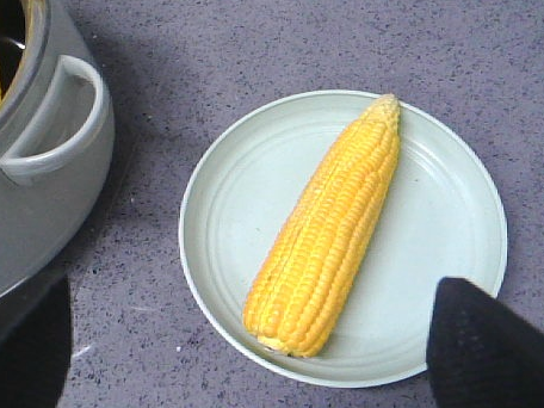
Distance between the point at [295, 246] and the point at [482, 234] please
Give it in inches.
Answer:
About 4.5 inches
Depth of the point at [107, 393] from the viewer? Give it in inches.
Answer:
About 14.0 inches
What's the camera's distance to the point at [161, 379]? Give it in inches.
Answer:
About 14.1 inches
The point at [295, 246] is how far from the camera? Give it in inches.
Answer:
About 13.4 inches
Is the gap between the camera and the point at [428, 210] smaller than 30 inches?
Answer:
Yes
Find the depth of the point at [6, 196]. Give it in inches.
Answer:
About 12.0 inches
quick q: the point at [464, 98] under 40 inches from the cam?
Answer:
Yes
